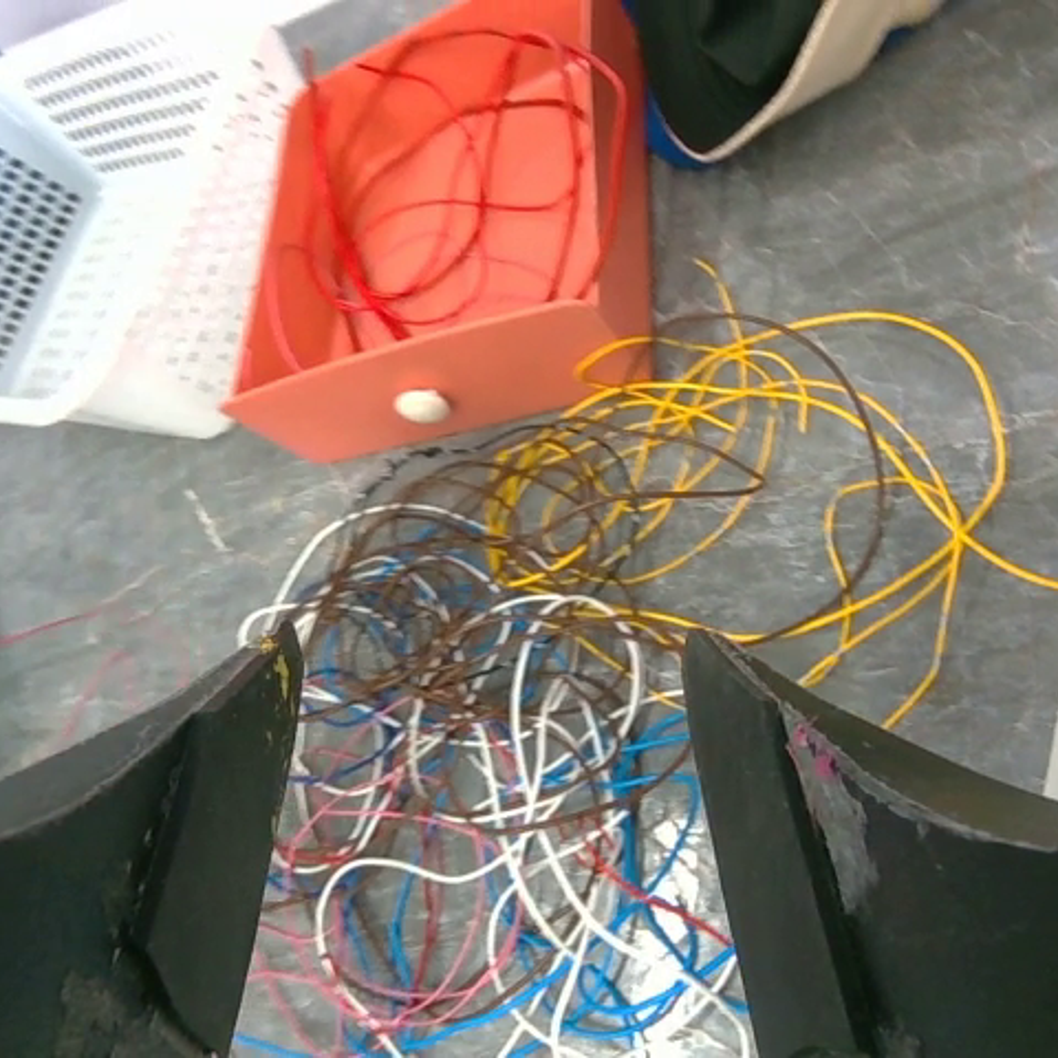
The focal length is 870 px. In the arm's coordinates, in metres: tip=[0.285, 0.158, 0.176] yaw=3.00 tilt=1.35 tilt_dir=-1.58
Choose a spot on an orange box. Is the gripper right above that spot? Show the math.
Orange box: at (463, 375)
Going straight down, the gripper lands at: (756, 780)
Gap right in the picture ≈ -0.082 m
Gap up in the picture ≈ 0.159 m
Picture right, in the arm's axes = (cos(yaw), sin(yaw)) = (cos(3.00), sin(3.00)) = (-0.990, 0.141)
Picture up, in the arm's axes = (-sin(yaw), cos(yaw)) = (-0.141, -0.990)
Move = gap right × picture right + gap up × picture up = -0.082 × (-0.990, 0.141) + 0.159 × (-0.141, -0.990) = (0.059, -0.169) m
New position = tip + move = (0.285, 0.158) + (0.059, -0.169) = (0.344, -0.011) m
Distance to move = √(0.059² + (-0.169)²) = 0.179 m
Lined up (within 0.02 m)? 0.179 ≥ 0.02, so no
